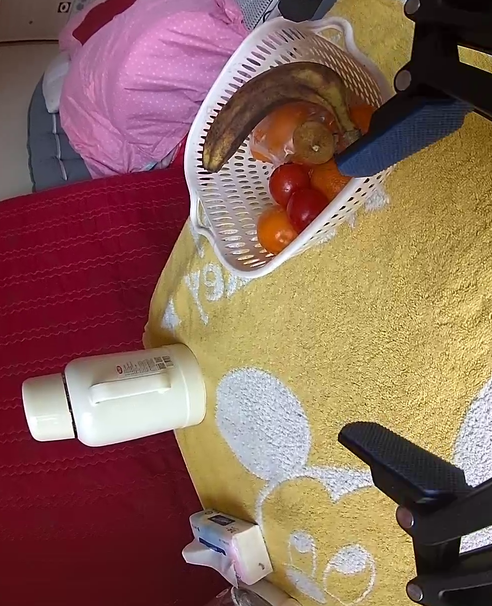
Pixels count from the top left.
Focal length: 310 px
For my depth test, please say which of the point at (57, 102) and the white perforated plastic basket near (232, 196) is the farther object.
the point at (57, 102)

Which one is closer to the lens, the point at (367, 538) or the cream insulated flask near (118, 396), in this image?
the point at (367, 538)

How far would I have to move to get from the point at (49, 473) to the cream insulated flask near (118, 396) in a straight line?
674 mm

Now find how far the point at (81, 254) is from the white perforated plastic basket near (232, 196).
871 mm

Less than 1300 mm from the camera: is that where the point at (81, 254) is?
yes

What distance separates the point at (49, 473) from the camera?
652 mm

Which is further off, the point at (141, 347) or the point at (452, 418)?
the point at (141, 347)

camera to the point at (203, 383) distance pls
405 mm

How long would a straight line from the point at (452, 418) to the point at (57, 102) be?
2073 mm

